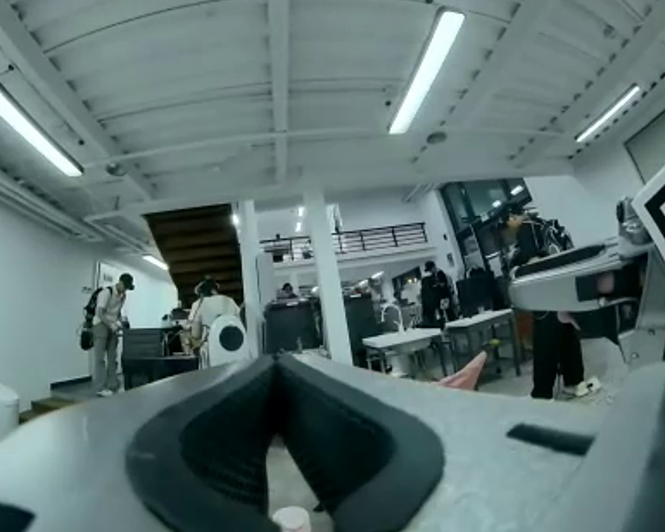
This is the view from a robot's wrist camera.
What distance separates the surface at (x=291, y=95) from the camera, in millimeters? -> approximately 1872 millimeters
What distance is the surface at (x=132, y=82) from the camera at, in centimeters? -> approximately 124.4 centimeters
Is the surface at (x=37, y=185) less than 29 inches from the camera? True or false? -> false
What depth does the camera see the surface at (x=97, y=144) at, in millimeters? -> approximately 1491 millimeters
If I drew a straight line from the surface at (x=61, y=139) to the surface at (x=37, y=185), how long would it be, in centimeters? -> approximately 115.1 centimeters
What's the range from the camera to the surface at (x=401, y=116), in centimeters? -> approximately 197.9 centimeters
